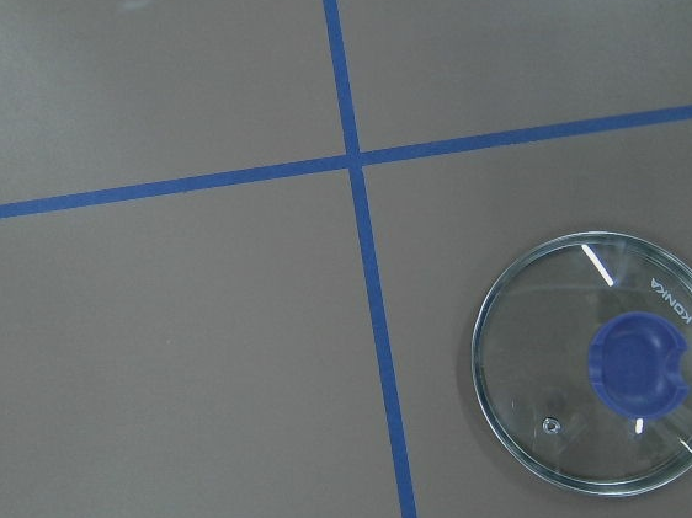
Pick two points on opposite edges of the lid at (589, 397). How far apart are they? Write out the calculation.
Real size ≈ 17.6 cm
Endpoints: (589, 233), (589, 492)
Apparent size = 492 − 233 = 259 px
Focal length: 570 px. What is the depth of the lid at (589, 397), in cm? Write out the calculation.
Distance from the camera = focal length × real size ÷ apparent size = 570 × 17.6 ÷ 259 = 38.7 cm
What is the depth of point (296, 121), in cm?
41.9
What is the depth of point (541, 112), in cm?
41.5
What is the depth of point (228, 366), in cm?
40.3
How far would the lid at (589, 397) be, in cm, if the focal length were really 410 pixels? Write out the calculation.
Distance from the camera = focal length × real size ÷ apparent size = 410 × 17.6 ÷ 259 = 27.9 cm
